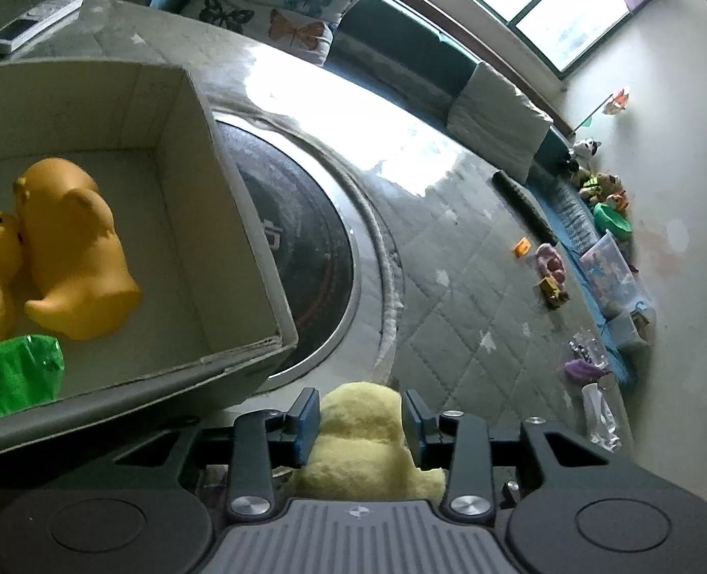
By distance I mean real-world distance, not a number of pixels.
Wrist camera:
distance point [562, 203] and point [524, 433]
Straight line: 92.1 in.
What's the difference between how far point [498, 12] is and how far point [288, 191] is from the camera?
Point [498, 12] is farther by 68.1 in.
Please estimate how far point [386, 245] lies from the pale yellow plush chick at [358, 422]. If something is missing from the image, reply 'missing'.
It's about 7.7 in.
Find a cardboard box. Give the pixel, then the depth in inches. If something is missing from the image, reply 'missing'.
[236, 234], 5.9 in
